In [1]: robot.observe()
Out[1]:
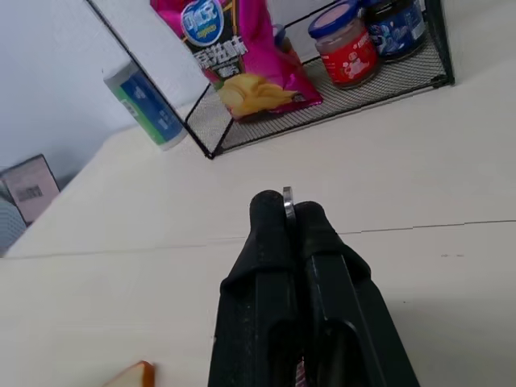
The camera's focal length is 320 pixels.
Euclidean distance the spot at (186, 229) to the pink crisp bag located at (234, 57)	20.0 cm.
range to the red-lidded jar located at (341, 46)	34.7 cm.
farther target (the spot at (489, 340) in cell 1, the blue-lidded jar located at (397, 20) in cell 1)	The blue-lidded jar located at (397, 20) in cell 1.
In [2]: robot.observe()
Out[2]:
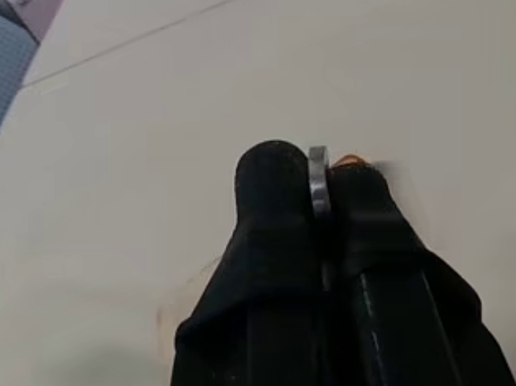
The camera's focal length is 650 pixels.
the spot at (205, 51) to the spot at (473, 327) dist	31.8 cm.
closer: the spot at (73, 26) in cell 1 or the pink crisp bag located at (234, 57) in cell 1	The pink crisp bag located at (234, 57) in cell 1.
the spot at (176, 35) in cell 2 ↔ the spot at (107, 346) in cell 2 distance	20.7 cm.
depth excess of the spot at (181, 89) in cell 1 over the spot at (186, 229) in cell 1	32.2 cm.
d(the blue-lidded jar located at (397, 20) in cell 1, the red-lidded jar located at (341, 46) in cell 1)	6.2 cm.
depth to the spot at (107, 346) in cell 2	30.9 cm.
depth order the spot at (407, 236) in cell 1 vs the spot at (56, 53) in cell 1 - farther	The spot at (56, 53) in cell 1.
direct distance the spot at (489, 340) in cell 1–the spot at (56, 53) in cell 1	87.8 cm.
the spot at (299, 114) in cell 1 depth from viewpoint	39.7 cm.
